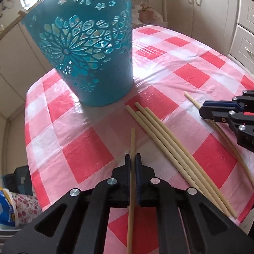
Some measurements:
quick check: the surface at (104, 76) or the surface at (166, 71) closer to cam?
The surface at (104, 76) is the nearer one.

distance from camera to the surface at (170, 156)? (in inches) A rough figure will do.
Maybe 5 in.

What depth would a depth sensor at the camera report for the surface at (56, 165)? (in inches) A rough figure will do.
Around 5 in.

